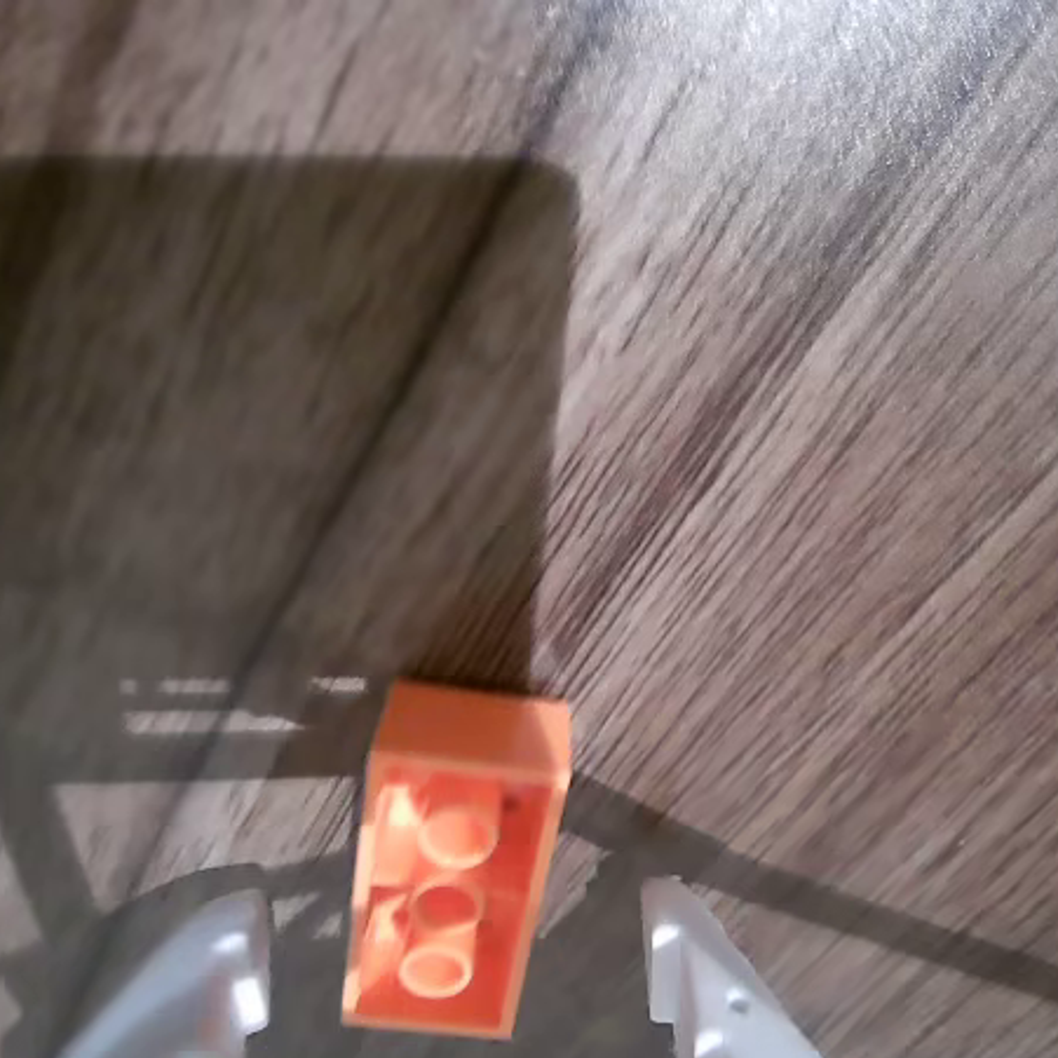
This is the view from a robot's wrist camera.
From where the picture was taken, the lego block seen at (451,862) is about 69 mm away.
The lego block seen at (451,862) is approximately 16 mm in width.
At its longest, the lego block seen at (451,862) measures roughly 33 mm.
